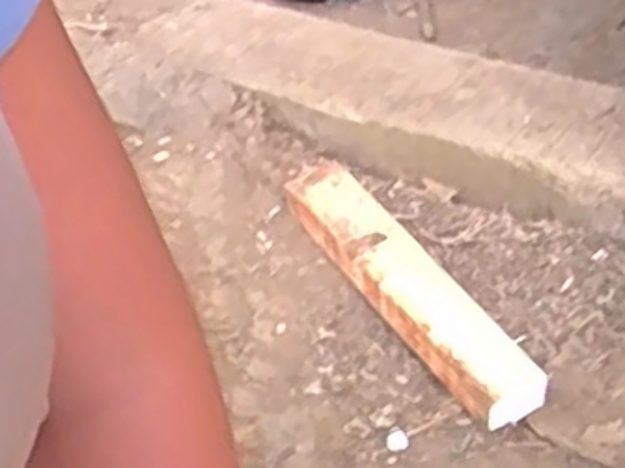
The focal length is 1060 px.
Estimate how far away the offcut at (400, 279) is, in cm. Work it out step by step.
Edges: (296, 177), (530, 416)
Physical size ≈ 24.2 cm
Apparent size = √((530 − 296)² + (416 − 177)²) = 334 px
Depth = focal length × physical size / apparent size = 1060 × 24.2 / 334 = 76.8 cm
